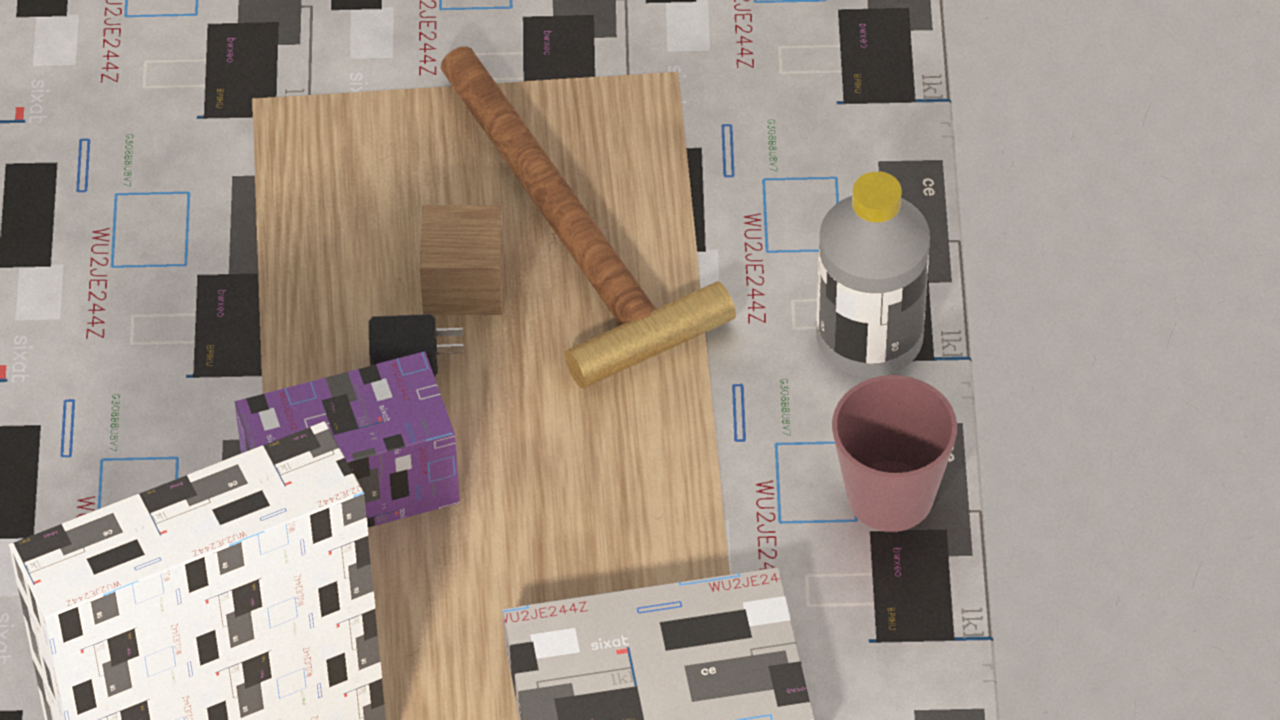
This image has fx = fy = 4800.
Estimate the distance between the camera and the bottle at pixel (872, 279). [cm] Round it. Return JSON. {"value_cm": 296}
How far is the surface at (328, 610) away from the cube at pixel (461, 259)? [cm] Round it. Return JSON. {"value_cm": 38}
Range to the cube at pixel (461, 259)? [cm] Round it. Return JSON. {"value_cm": 303}
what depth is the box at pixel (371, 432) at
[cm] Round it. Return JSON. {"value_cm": 292}
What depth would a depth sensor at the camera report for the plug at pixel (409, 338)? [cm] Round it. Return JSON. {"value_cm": 302}
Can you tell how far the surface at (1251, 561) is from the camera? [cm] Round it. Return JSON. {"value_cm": 405}
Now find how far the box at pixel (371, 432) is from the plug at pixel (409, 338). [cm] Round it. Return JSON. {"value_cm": 11}
